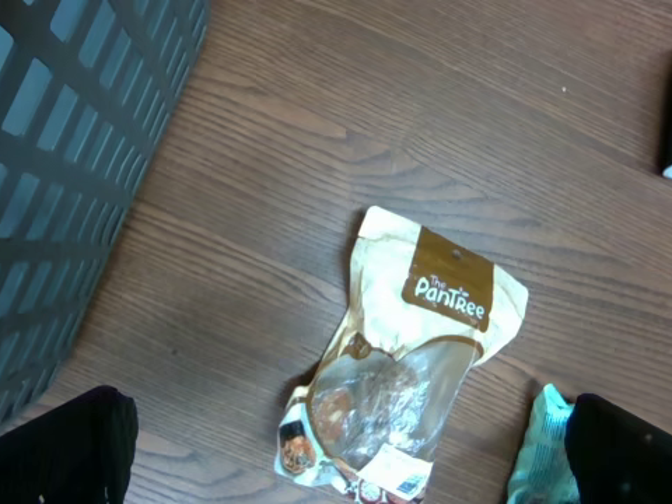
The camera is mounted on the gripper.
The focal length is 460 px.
**How far must the jaws travel forward to reach the level of the snack bag at 437,303? Report lengths in cm.**
21.1 centimeters

**can u tell if the snack bag at 437,303 is left or right of gripper**
right

